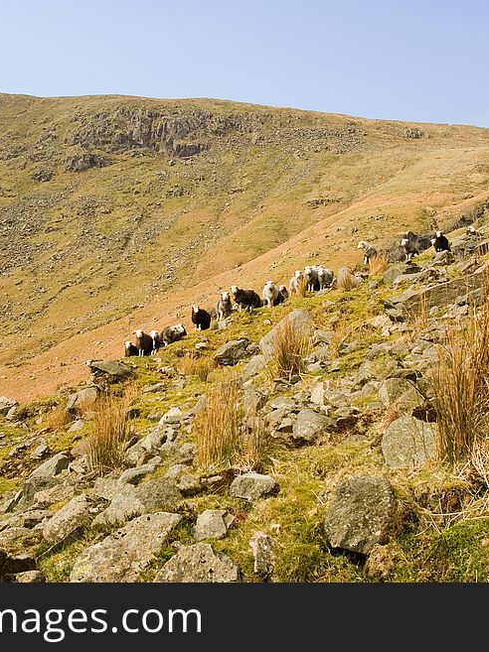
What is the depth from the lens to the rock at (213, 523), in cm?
388.5
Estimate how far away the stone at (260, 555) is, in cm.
339.5
